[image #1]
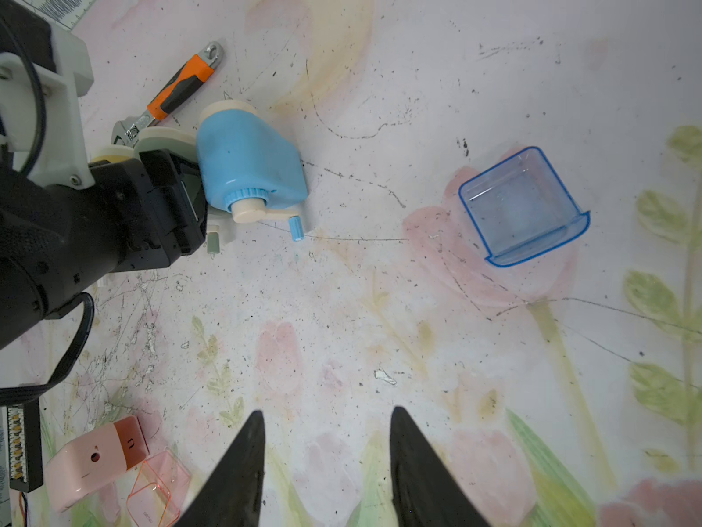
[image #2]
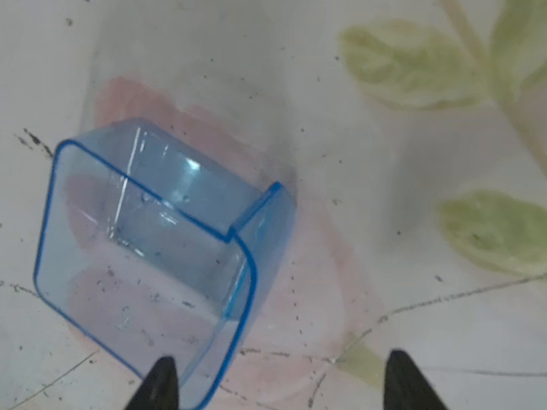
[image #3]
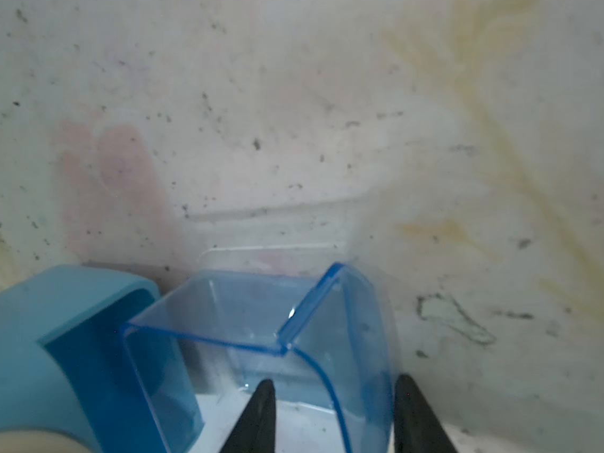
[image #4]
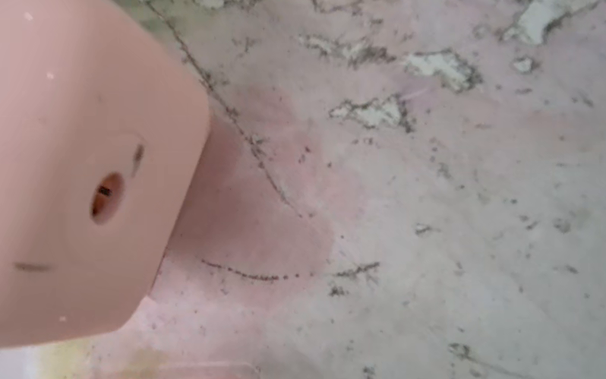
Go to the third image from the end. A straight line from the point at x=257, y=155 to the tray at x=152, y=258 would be 5.2 cm long.
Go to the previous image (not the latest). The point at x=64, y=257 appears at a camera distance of 13.9 cm.
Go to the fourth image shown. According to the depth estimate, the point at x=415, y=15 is 13.8 cm from the camera.
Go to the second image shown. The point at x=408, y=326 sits 13.0 cm from the camera.
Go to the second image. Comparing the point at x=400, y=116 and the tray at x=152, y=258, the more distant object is the tray at x=152, y=258.
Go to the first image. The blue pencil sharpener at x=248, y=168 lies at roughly 20.2 cm from the camera.
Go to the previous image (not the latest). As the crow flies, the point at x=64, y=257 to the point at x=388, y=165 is 12.5 cm.
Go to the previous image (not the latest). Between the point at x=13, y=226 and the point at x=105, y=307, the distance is 6.7 cm.
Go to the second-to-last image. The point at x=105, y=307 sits 10.9 cm from the camera.
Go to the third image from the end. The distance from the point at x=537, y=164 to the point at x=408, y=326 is 5.2 cm.
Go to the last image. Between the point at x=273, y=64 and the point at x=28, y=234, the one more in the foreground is the point at x=28, y=234.
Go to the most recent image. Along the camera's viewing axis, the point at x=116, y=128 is 7.7 cm out.
